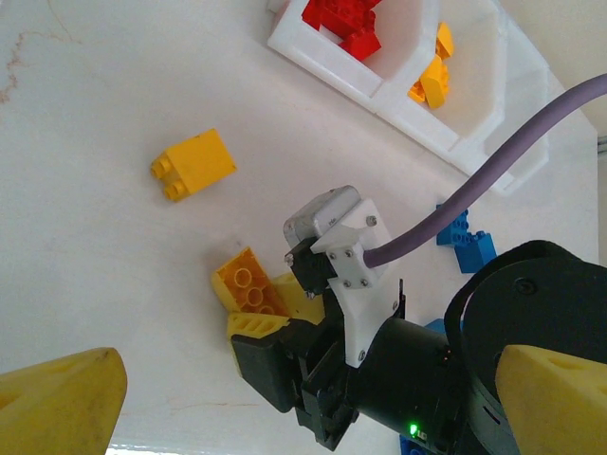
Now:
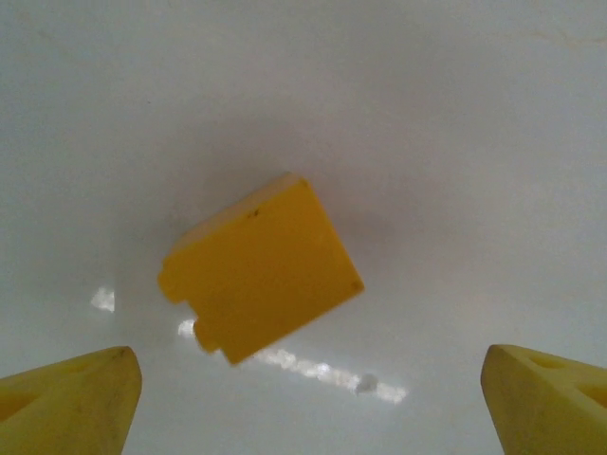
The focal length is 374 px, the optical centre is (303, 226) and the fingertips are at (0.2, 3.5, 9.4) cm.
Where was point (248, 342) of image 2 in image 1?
[196, 183]
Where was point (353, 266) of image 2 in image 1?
[232, 160]
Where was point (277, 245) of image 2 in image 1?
[206, 148]
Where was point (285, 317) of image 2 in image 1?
[209, 175]
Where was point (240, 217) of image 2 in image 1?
[192, 137]
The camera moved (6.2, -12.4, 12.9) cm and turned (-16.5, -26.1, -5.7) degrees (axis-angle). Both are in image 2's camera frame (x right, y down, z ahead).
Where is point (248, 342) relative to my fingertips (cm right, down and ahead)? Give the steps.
Match in image 1: (196, 183)
Lens distortion: small
Corrected for the turn = (196, 183) rotated by (16.5, 26.1, 5.7) degrees = (380, 65)
Disparity in y = 65 - 342 = -277 px
Pixels from centre = 65 - 226 = -161 px
Depth = (focal length · move down - pixels from centre · move ahead) / disparity = (374 · (-12.4) - (-161) · 12.9) / (-277) = (-4637.6 - (-2076.9)) / (-277) = -2560.7 / (-277) = 9.2 cm
Right of the camera = (x - centre x) · depth / focal length = (248 - 303) · 9.2 / 374 = -1.4 cm
Down from the camera = (y - centre y) · depth / focal length = (342 - 226) · 9.2 / 374 = 2.9 cm
Offset = (right, down, depth) - fingertips = (-1.4, 2.9, 9.2) - (0.2, 3.5, 9.4) = (-1.6, -0.6, -0.2) cm
Between the fingers? yes
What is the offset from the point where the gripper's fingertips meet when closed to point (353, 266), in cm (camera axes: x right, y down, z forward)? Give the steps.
Match in image 1: (232, 160)
Lens distortion: small
Corrected for the turn = (232, 160) rotated by (16.5, 26.1, 5.7) degrees = (422, 36)
Disparity in y = 36 - 266 = -230 px
Pixels from centre = 36 - 226 = -190 px
Depth = (focal length · move down - pixels from centre · move ahead) / disparity = (374 · (-12.4) - (-190) · 12.9) / (-230) = (-4637.6 - (-2451)) / (-230) = -2186.6 / (-230) = 9.5 cm
Right of the camera = (x - centre x) · depth / focal length = (353 - 303) · 9.5 / 374 = 1.3 cm
Down from the camera = (y - centre y) · depth / focal length = (266 - 226) · 9.5 / 374 = 1.0 cm
Offset = (right, down, depth) - fingertips = (1.3, 1.0, 9.5) - (0.2, 3.5, 9.4) = (1.1, -2.5, 0.1) cm
Between the fingers? no
